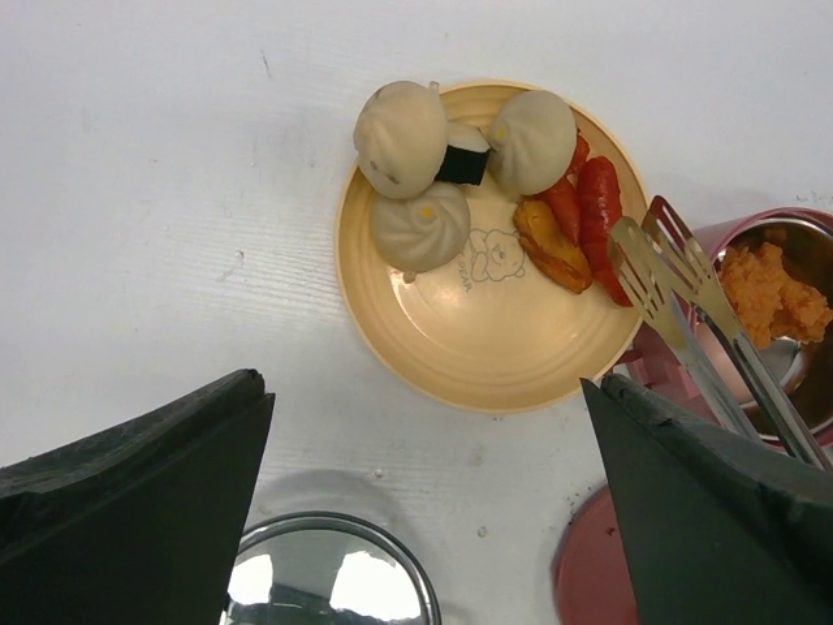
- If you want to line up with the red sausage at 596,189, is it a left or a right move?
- right
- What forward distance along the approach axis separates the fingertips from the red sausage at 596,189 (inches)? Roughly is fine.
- 7 in
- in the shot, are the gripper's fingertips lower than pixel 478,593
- no
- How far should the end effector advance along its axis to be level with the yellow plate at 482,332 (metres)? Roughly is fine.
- 0.14 m
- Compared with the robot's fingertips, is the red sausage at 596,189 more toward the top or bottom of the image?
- top
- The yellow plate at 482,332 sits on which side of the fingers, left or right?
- right
